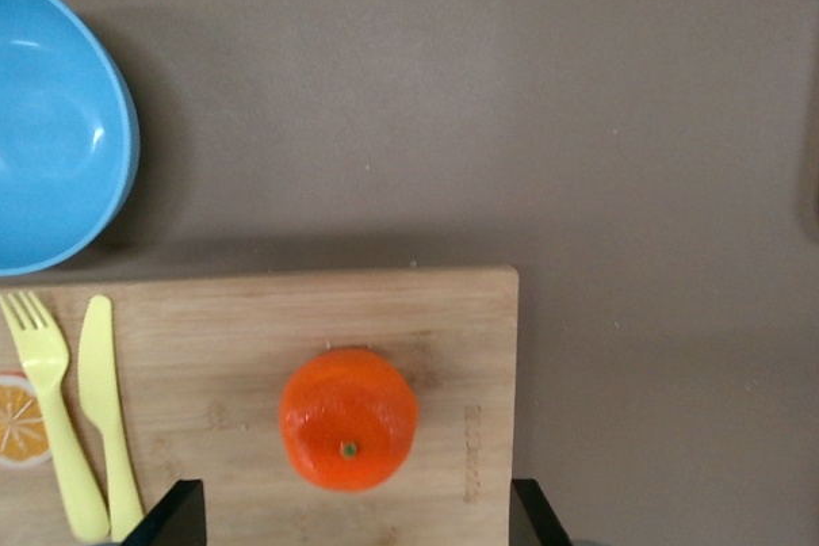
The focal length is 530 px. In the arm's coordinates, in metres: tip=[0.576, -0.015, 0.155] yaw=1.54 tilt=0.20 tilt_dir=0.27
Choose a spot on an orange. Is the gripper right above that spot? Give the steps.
Orange: pixel (348, 419)
Where the gripper would land: (358, 332)
Error right in the picture ≈ -0.005 m
Error up in the picture ≈ -0.024 m
Picture right, in the arm's axes = (cos(yaw), sin(yaw)) = (cos(1.54), sin(1.54)) = (0.031, 1.000)
Picture up, in the arm's axes = (-sin(yaw), cos(yaw)) = (-1.000, 0.031)
Move = error right · picture right + error up · picture up = -0.005 · (0.031, 1.000) + (-0.024) · (-1.000, 0.031) = (0.024, -0.006) m
New position = tip + move = (0.576, -0.015) + (0.024, -0.006) = (0.600, -0.021) m
Length of the move = √(0.024² + (-0.006)²) = 0.025 m
Lined up (within 0.02 m)? 0.025 ≥ 0.02, so no
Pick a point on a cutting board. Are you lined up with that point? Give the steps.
Cutting board: pixel (455, 367)
Where the gripper would land: (358, 332)
Error right in the picture ≈ 0.058 m
Error up in the picture ≈ -0.024 m
Picture right, in the arm's axes = (cos(yaw), sin(yaw)) = (cos(1.54), sin(1.54)) = (0.031, 1.000)
Picture up, in the arm's axes = (-sin(yaw), cos(yaw)) = (-1.000, 0.031)
Move = error right · picture right + error up · picture up = 0.058 · (0.031, 1.000) + (-0.024) · (-1.000, 0.031) = (0.026, 0.057) m
New position = tip + move = (0.576, -0.015) + (0.026, 0.057) = (0.602, 0.042) m
Length of the move = √(0.026² + 0.057²) = 0.063 m
Lined up (within 0.02 m)? 0.063 ≥ 0.02, so no
